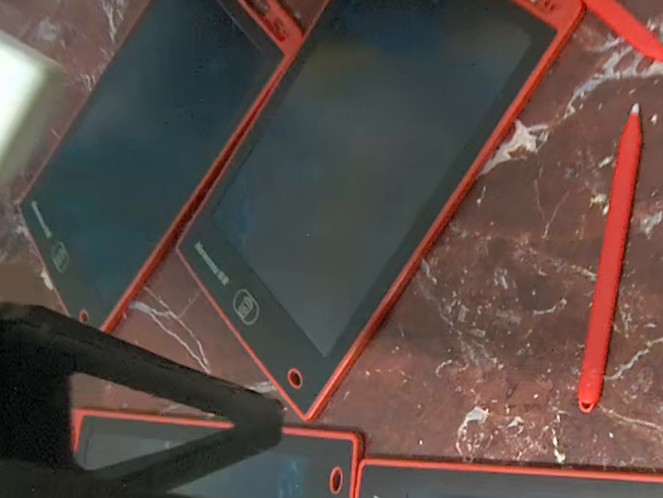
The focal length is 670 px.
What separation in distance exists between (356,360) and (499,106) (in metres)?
0.130

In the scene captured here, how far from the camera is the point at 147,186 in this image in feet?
1.532

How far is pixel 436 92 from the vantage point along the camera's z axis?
32.9 centimetres

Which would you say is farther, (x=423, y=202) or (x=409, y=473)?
(x=423, y=202)

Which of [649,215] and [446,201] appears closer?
[649,215]

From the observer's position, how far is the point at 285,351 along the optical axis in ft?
1.169

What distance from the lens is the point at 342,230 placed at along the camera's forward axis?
13.74 inches

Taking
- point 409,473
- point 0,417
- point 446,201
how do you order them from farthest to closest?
point 446,201 → point 409,473 → point 0,417

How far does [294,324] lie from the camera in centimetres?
35.7

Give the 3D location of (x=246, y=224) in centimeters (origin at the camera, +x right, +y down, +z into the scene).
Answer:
(-4.0, -1.1, 39.8)

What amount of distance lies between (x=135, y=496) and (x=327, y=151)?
241mm

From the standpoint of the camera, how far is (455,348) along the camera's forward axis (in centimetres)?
29.2

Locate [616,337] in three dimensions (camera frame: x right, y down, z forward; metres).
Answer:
(0.109, 0.032, 0.242)

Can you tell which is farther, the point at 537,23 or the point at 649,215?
the point at 537,23

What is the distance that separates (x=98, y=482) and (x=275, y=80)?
0.291 metres

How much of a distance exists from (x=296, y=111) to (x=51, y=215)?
21.7 cm

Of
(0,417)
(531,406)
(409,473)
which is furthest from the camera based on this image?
(409,473)

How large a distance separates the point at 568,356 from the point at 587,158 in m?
0.079

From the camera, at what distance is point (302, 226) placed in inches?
14.51

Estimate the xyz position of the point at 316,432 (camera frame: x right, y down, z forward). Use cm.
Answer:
(-0.5, 8.1, 33.1)

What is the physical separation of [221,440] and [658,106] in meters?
0.200

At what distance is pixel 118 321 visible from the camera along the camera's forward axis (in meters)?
0.462

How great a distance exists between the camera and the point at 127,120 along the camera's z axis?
49.8cm
